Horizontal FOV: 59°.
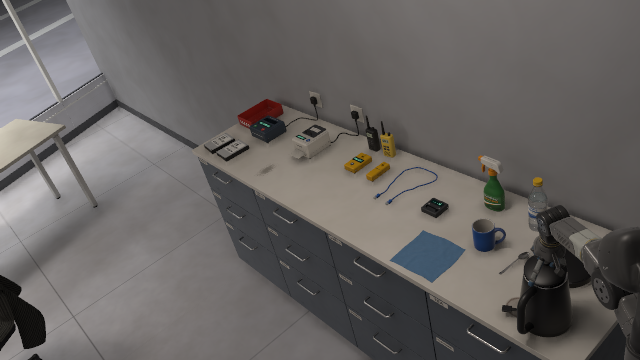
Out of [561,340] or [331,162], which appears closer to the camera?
[561,340]

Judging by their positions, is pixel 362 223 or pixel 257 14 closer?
pixel 362 223

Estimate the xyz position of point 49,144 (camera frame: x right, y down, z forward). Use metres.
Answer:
(-2.638, -0.346, 5.556)

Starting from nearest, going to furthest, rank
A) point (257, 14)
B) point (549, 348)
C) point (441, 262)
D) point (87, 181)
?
point (549, 348) → point (441, 262) → point (257, 14) → point (87, 181)

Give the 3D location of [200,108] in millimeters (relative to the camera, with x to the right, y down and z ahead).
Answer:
(-925, -553, 4410)

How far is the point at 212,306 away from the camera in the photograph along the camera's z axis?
3409mm

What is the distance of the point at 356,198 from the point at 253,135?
0.870 metres

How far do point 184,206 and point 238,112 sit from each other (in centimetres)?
92.2

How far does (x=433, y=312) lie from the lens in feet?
6.747

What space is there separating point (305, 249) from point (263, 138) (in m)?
0.680

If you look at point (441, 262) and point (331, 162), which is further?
point (331, 162)

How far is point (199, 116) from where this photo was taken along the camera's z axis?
4519 mm

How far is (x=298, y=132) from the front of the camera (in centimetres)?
303.8

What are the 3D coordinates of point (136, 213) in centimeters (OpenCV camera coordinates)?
(-141.9, 25.9, 440.5)

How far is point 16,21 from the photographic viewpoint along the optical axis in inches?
201.34

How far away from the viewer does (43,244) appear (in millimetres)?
4340

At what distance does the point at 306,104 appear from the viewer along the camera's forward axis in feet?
10.356

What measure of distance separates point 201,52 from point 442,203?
224.7 cm

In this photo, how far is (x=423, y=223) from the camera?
2242 mm

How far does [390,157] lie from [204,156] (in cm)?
102.5

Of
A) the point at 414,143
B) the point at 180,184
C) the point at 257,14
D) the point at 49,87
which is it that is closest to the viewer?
the point at 414,143

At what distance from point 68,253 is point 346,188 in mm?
2601

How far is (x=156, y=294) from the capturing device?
3.604 meters
